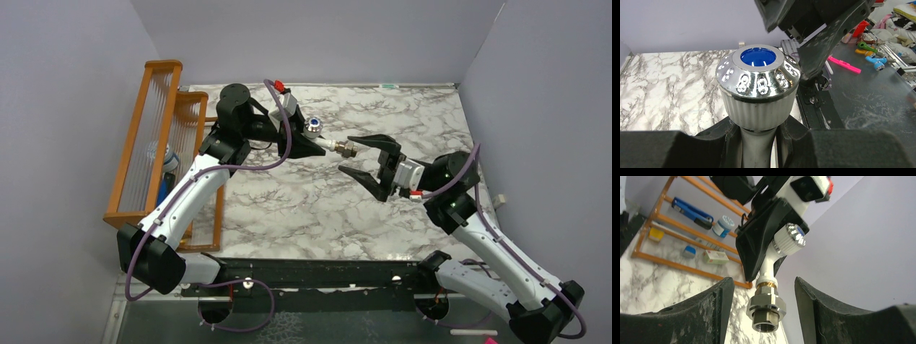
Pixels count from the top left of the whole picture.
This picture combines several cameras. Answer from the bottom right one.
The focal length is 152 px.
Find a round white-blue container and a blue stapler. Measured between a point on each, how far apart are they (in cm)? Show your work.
Round white-blue container: at (723, 223), depth ≈ 59.4 cm
Blue stapler: at (691, 209), depth ≈ 55.4 cm
Gap across the image ≈ 11.2 cm
Depth gap = 59.4 - 55.4 = 4.0 cm
Total distance = √(gap across the image² + depth gap²) = √(11.2² + 4.0²) = 11.9 cm
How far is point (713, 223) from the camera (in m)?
0.611
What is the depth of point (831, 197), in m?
0.853
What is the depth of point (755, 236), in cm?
22.7
